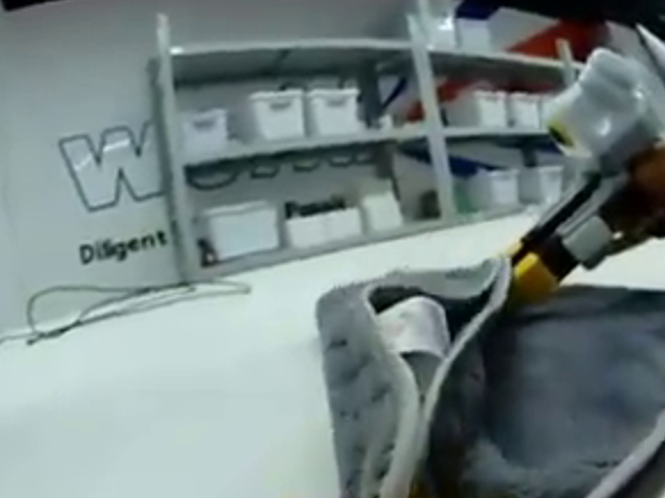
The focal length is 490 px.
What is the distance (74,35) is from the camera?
8.171 feet

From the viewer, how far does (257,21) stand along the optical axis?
9.918 feet

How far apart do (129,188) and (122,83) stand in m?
0.66

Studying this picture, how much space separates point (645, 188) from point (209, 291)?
86.8cm

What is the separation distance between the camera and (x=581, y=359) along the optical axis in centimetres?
22.0

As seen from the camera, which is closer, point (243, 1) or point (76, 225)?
point (76, 225)

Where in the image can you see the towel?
(556, 387)

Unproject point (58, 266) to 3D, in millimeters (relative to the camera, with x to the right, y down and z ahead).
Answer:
(-1570, 63, 2457)

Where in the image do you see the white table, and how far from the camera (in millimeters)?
(76, 455), 247 millimeters

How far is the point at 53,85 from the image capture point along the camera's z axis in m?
2.44

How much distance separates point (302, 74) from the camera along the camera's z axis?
3019 millimetres

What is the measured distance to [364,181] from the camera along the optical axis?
3286 millimetres

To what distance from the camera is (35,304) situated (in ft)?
7.87

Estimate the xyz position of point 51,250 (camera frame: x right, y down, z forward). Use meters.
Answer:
(-1.607, -0.028, 2.440)

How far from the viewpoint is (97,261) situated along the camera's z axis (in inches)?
101.16

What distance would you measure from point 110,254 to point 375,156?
185.8cm

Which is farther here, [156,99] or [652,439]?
[156,99]

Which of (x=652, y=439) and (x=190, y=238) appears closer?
(x=652, y=439)

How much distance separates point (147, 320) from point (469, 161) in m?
3.36
